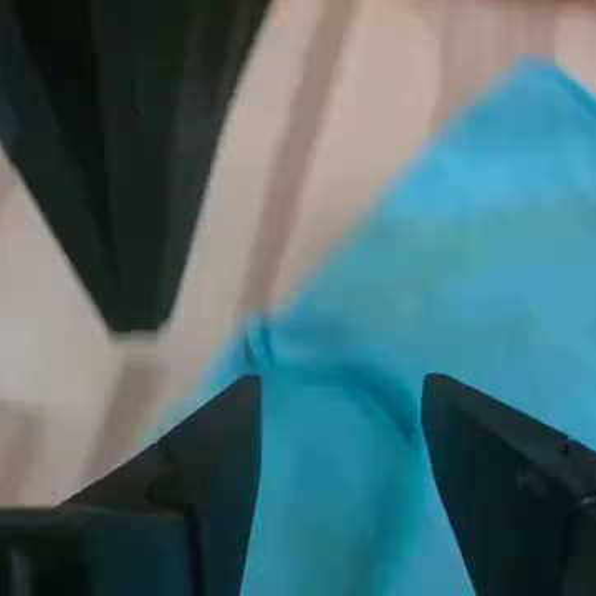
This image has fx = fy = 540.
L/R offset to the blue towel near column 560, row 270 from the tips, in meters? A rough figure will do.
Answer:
right 0.08 m
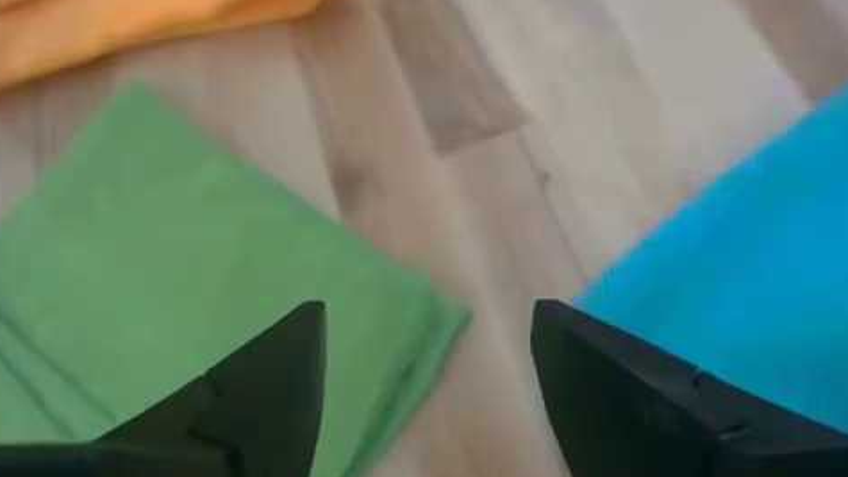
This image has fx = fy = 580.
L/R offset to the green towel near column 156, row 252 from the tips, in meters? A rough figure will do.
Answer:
left 0.10 m
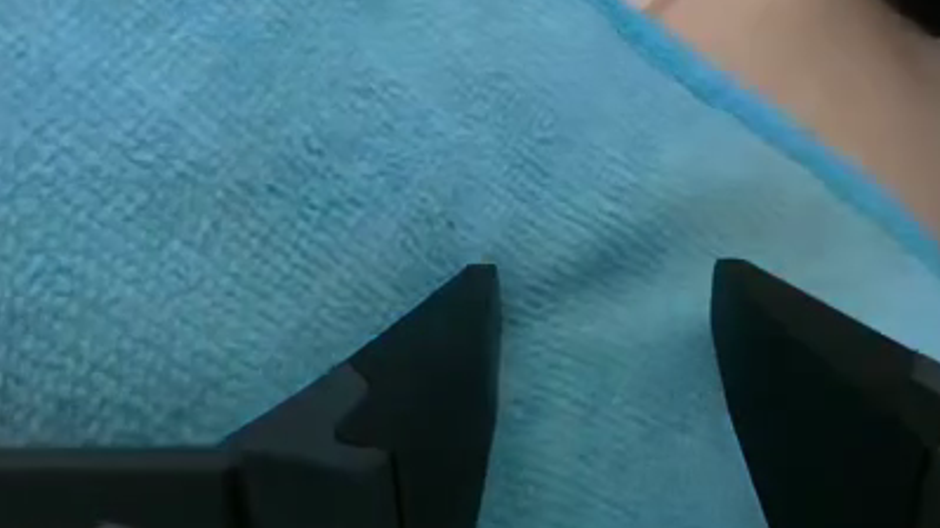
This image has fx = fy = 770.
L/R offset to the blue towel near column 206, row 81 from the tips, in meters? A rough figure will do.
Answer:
left 0.06 m
